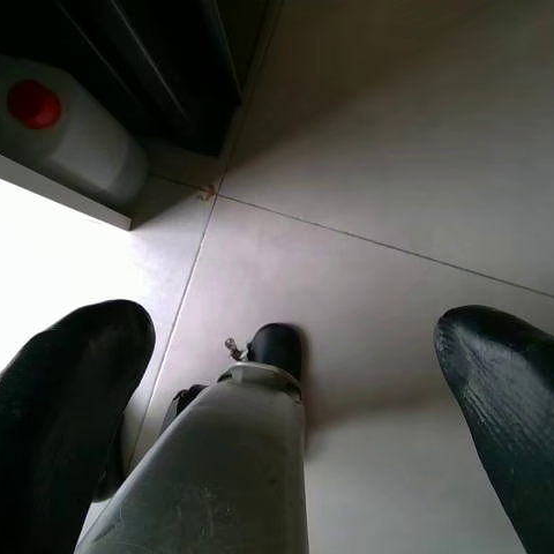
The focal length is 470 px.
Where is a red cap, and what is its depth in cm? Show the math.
Pixel: (25, 115)
Endpoints: (21, 122), (46, 87)
Apparent size = sqrt((46 - 21)**2 + (122 - 87)**2) = 43 px
Real size ~ 4.2 cm
Distance = focal length * real size / apparent size = 470 * 4.2 / 43 = 45.9 cm
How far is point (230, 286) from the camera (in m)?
0.641
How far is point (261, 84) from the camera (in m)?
0.655
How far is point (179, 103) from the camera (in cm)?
51.2
